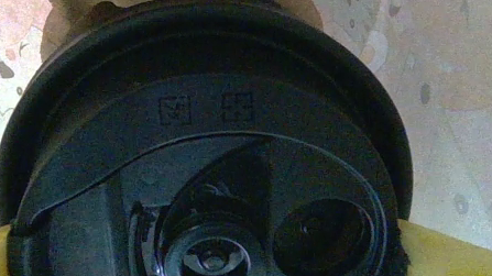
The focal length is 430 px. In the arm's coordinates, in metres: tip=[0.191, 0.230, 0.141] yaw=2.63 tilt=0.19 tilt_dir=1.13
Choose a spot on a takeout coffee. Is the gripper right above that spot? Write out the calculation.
Takeout coffee: at (204, 181)
Where the gripper would land: (205, 245)
Gap right in the picture ≈ 0.000 m
Gap up in the picture ≈ 0.026 m
Picture right, in the arm's axes = (cos(yaw), sin(yaw)) = (cos(2.63), sin(2.63)) = (-0.872, 0.490)
Picture up, in the arm's axes = (-sin(yaw), cos(yaw)) = (-0.490, -0.872)
Move = gap right * picture right + gap up * picture up = 0.000 * (-0.872, 0.490) + 0.026 * (-0.490, -0.872) = (-0.013, -0.023) m
Target = tip + move = (0.191, 0.230) + (-0.013, -0.023) = (0.178, 0.207) m
Length of the move = sqrt((-0.013)^2 + (-0.023)^2) = 0.026 m
Lined up (within 0.02 m)? 0.026 >= 0.02, so no
